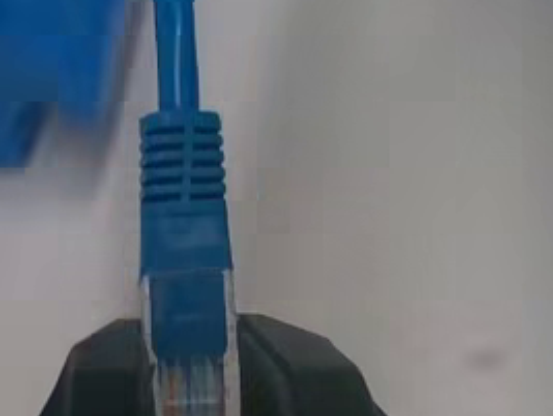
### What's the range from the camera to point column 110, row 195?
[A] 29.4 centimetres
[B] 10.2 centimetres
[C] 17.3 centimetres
C

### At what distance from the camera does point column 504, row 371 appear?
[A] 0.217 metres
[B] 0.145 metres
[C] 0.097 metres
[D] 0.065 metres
B

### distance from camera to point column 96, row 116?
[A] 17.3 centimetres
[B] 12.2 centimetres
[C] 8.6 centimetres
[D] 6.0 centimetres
A

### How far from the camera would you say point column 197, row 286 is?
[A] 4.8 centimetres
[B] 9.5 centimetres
B

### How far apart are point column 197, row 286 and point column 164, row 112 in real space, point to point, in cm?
2.3 centimetres

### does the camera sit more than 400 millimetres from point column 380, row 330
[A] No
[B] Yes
A

